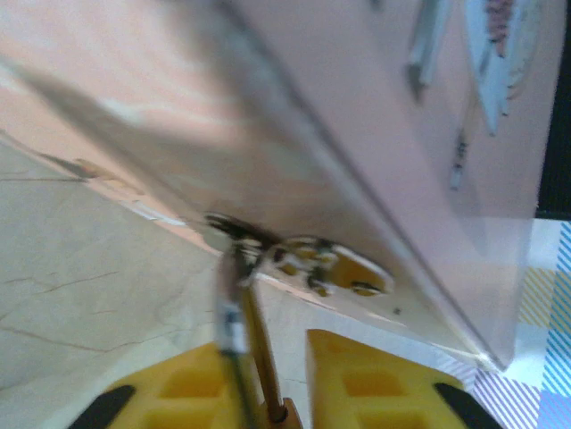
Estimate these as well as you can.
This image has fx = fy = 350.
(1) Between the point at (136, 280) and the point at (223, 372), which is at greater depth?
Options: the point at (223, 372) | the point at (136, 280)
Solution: the point at (136, 280)
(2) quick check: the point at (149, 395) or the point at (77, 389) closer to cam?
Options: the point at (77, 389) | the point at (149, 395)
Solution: the point at (149, 395)
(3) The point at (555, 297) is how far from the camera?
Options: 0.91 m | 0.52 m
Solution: 0.52 m
